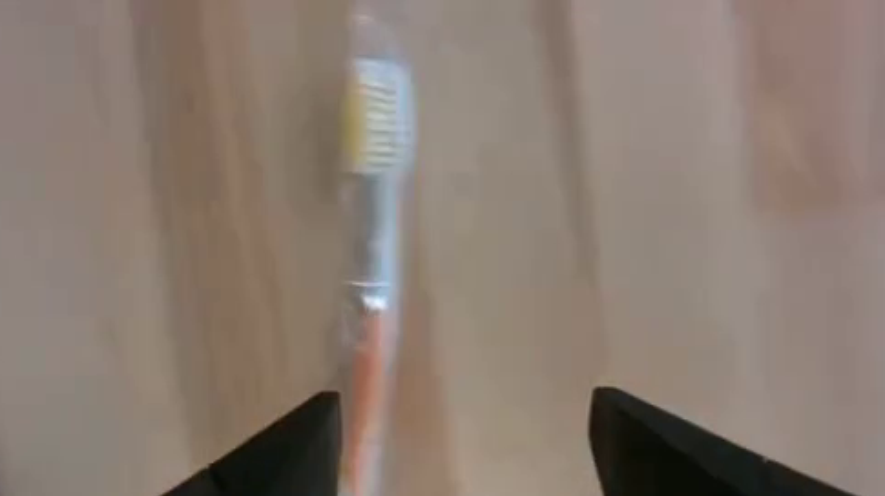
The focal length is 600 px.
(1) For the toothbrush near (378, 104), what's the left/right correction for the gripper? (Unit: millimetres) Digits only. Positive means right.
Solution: -23
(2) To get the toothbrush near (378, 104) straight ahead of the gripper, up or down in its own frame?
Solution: up
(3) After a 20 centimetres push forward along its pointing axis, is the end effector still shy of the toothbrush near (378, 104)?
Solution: no
